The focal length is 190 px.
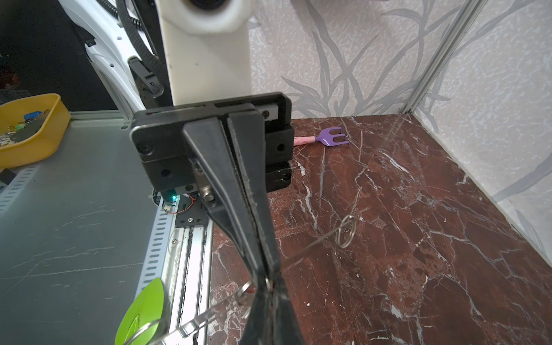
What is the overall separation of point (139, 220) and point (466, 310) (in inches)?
26.63

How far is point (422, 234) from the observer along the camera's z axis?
0.443 metres

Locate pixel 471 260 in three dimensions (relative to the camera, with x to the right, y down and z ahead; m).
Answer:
(0.431, 0.172, 0.412)

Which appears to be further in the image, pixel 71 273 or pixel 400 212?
pixel 400 212

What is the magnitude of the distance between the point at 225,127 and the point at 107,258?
44.5 centimetres

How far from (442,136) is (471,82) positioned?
158 mm

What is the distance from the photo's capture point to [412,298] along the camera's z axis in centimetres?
36.6

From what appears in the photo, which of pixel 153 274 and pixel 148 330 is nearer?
pixel 148 330

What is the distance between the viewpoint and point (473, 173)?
22.23 inches

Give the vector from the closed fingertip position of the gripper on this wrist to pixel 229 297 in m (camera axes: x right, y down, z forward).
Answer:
(-0.070, 0.160, 0.259)

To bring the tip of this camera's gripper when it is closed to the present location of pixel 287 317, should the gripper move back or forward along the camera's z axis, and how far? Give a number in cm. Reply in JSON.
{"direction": "back", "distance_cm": 2.8}

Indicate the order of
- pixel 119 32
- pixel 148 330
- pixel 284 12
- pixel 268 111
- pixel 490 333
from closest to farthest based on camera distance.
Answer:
pixel 268 111 → pixel 119 32 → pixel 148 330 → pixel 490 333 → pixel 284 12

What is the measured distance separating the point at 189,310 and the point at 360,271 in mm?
332

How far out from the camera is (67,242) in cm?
40.6

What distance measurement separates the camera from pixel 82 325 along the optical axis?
0.326m

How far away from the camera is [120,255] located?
39.4cm

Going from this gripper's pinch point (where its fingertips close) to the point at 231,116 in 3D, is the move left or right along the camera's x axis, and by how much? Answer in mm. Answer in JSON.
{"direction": "left", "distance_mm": 20}

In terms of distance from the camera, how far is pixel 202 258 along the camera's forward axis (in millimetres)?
398

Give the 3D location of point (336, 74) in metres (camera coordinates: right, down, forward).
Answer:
(0.227, -0.313, 0.654)

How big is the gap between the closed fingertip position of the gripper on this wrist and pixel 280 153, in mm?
88

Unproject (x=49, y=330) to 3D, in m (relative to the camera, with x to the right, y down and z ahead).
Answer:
(-0.362, 0.242, 0.320)

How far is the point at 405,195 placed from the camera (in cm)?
50.5

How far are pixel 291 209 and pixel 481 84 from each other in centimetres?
62.6

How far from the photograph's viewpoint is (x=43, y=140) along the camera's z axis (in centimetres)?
50.9

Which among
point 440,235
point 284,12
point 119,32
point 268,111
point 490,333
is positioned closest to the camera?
point 268,111

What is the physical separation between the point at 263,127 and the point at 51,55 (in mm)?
797

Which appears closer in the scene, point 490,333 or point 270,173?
point 270,173
